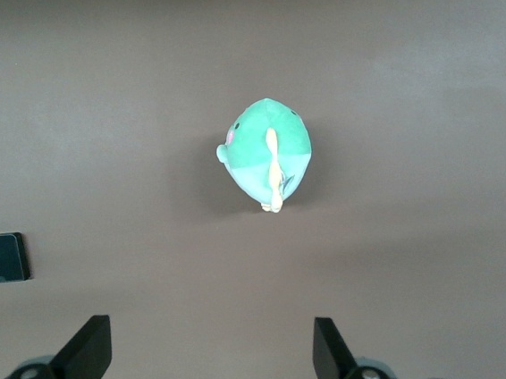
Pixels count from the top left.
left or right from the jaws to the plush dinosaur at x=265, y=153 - Right.
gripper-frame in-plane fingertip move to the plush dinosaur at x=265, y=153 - Right by 4.3 cm, up by 8.5 cm.
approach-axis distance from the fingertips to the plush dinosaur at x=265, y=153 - 24.0 cm.
